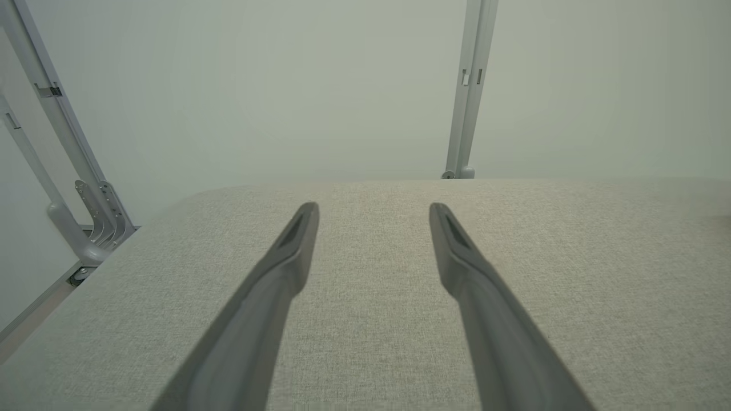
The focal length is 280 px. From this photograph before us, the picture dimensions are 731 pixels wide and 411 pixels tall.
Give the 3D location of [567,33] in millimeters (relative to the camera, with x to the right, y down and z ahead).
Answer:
(461, -375, 620)

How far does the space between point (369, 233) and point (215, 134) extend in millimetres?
581

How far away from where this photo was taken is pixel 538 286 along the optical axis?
0.26 meters

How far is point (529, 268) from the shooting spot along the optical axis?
0.916 ft

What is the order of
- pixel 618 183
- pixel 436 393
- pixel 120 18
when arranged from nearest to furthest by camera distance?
pixel 436 393 → pixel 618 183 → pixel 120 18

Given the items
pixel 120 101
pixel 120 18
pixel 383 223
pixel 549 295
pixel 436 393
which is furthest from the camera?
pixel 120 101

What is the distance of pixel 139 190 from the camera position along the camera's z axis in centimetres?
78.3

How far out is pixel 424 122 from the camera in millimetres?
713

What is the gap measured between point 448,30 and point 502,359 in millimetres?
702

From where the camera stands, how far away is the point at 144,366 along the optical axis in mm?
208

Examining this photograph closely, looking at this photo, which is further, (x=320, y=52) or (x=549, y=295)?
(x=320, y=52)

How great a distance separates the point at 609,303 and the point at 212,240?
0.42 meters

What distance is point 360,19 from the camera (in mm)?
595

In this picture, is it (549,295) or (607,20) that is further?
(607,20)

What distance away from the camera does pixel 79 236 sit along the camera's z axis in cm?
68.2

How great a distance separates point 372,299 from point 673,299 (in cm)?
27.7

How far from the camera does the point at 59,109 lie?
2.101ft

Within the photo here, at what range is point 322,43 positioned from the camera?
61.6 centimetres

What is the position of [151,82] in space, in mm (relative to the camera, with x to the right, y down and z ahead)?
(-505, -272, 640)

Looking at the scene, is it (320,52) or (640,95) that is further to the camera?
(640,95)

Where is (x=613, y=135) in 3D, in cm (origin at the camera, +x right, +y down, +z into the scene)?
(67.8, -17.1, 74.6)

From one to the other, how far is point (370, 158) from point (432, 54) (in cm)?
28.9

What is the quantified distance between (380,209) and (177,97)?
0.61 meters
